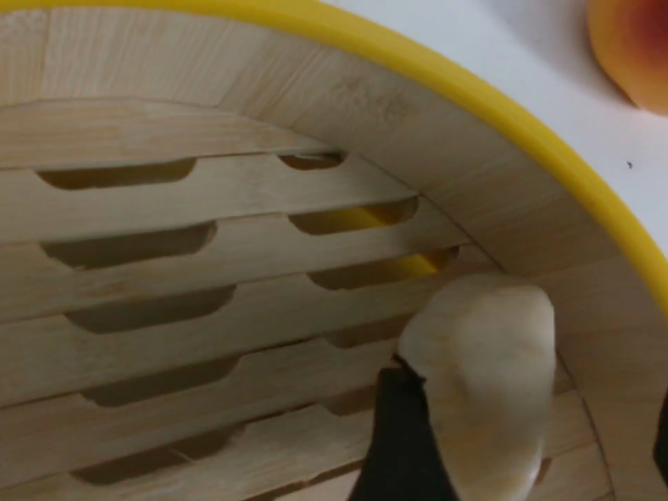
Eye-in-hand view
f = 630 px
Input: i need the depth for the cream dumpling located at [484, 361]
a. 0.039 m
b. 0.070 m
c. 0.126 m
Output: c.
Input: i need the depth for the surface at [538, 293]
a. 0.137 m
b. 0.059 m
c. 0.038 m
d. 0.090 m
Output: a.
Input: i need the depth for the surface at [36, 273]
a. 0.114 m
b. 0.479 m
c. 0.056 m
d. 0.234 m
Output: a.
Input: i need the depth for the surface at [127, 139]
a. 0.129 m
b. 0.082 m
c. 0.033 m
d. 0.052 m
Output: a.
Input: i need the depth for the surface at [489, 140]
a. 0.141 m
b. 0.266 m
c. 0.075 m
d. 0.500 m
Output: a.
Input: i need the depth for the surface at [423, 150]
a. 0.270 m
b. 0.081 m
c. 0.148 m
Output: c.
